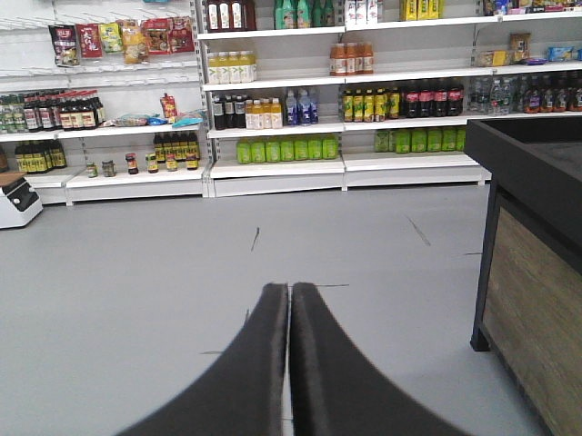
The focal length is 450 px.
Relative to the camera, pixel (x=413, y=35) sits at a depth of 294.6 cm.
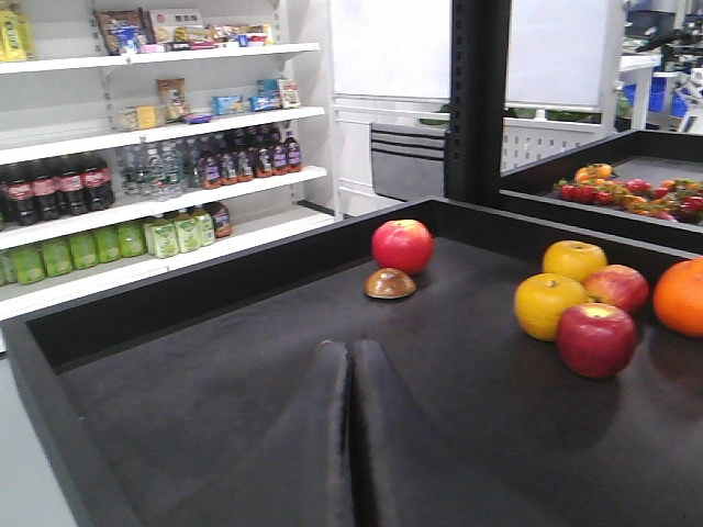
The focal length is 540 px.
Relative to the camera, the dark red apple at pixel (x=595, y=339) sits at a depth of 56.3 cm.
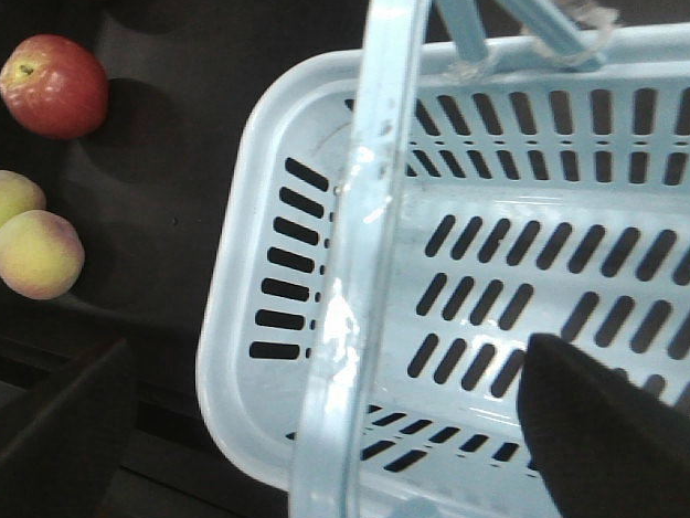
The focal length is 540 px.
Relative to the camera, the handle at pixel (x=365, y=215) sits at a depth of 12.3 cm.
